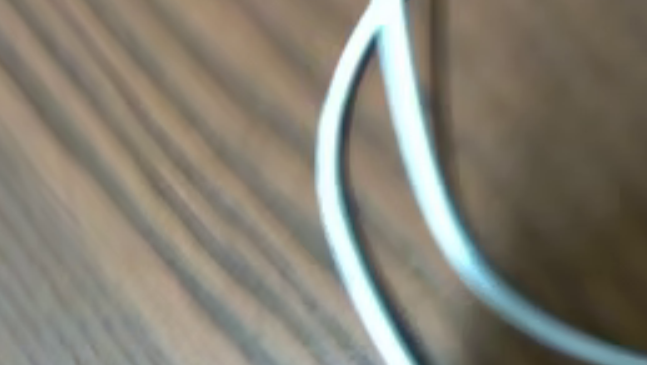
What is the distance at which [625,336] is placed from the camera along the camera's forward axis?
0.397ft

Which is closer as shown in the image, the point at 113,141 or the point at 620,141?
the point at 620,141

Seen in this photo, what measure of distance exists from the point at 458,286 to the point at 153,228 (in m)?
0.052

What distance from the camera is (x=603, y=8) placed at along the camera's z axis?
0.423 ft

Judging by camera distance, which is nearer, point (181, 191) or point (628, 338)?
point (628, 338)

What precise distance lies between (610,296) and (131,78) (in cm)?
8.9

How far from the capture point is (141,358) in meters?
0.140

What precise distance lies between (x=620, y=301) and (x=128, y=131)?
0.087 meters

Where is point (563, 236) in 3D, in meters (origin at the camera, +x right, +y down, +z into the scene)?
(0.038, 0.009, 0.126)

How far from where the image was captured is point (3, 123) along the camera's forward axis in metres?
0.152

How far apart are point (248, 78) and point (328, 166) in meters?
0.021

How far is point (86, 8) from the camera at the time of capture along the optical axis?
0.497 feet

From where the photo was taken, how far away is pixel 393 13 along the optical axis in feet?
0.445

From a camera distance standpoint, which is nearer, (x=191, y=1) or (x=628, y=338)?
(x=628, y=338)

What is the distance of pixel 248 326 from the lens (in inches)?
5.37

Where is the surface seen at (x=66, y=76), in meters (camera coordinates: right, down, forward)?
(-0.043, -0.018, 0.151)

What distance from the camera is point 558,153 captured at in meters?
0.128

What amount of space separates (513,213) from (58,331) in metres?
0.079

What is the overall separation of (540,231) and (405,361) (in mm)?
30

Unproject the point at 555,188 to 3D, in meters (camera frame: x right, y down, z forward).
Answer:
(0.037, 0.001, 0.127)

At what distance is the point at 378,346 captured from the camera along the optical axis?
0.130m
